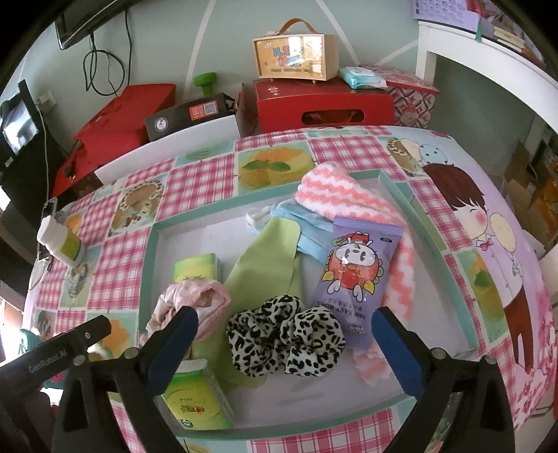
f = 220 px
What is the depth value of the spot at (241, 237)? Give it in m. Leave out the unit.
0.240

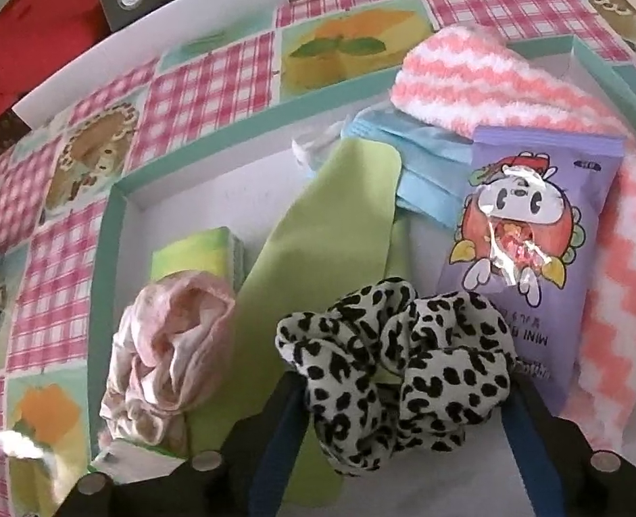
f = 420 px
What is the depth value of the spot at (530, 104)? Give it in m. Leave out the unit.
0.146

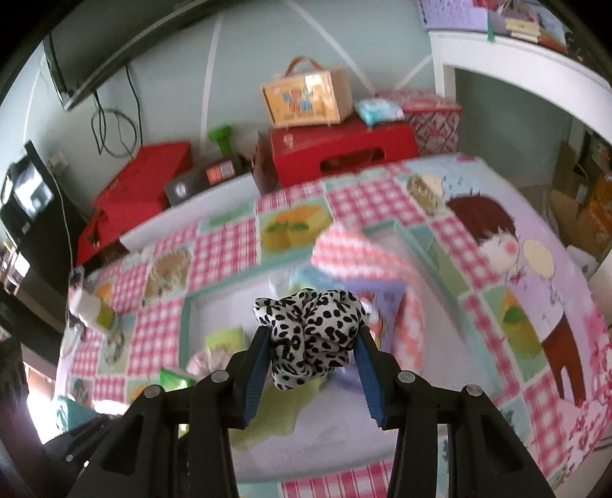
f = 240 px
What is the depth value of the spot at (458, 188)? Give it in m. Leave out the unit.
0.320

